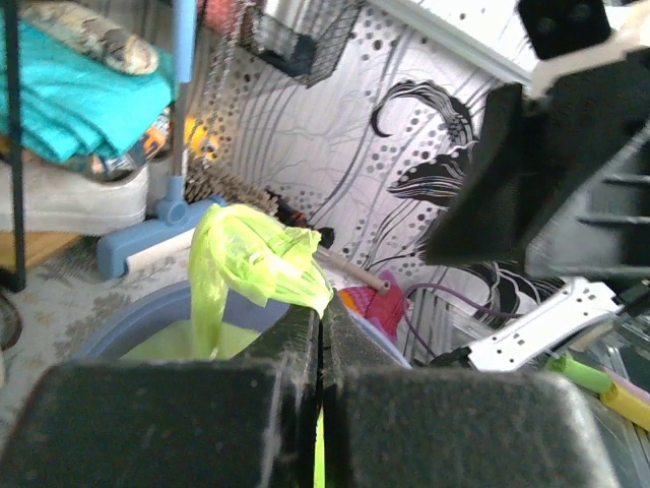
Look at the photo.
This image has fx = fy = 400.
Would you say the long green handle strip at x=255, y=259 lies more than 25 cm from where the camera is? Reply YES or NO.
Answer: NO
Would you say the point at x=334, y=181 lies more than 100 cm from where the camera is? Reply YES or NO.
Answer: NO
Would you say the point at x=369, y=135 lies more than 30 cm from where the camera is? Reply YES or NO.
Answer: YES
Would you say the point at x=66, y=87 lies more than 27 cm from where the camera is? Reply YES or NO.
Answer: YES
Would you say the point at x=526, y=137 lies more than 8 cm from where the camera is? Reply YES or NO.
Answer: YES
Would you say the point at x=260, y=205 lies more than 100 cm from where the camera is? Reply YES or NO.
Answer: NO
